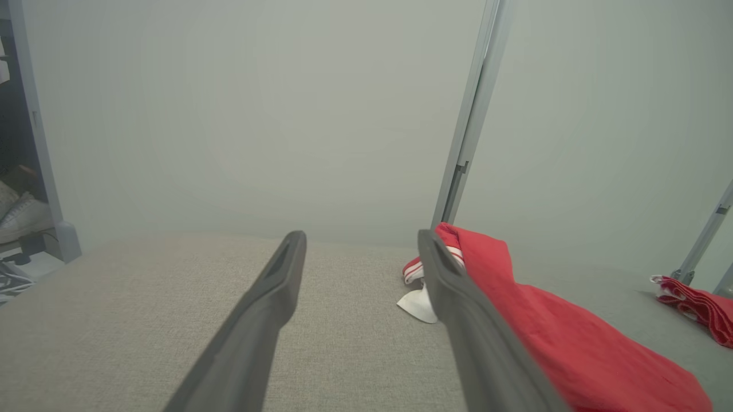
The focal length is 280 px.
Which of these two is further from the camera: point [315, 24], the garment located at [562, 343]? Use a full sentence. For point [315, 24] versus the garment located at [562, 343], the deeper object is point [315, 24].
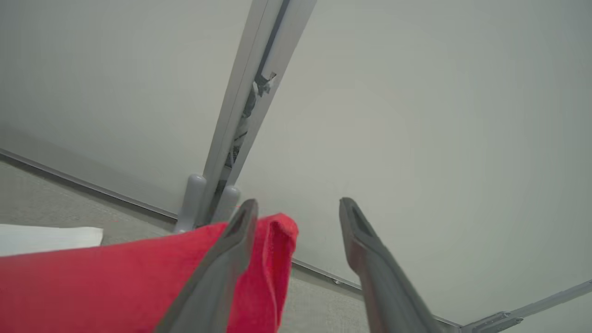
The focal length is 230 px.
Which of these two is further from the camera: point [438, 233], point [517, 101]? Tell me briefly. For point [438, 233] versus point [517, 101], the deeper object is point [438, 233].
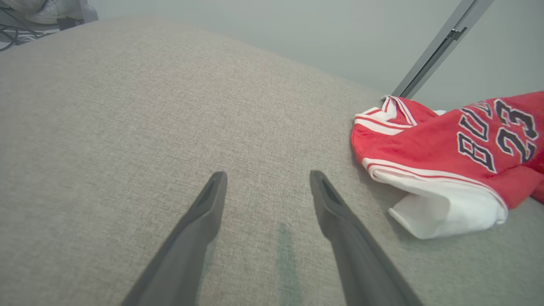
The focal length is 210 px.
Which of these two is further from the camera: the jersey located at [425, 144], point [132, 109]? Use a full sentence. For the jersey located at [425, 144] versus point [132, 109], the deeper object is the jersey located at [425, 144].
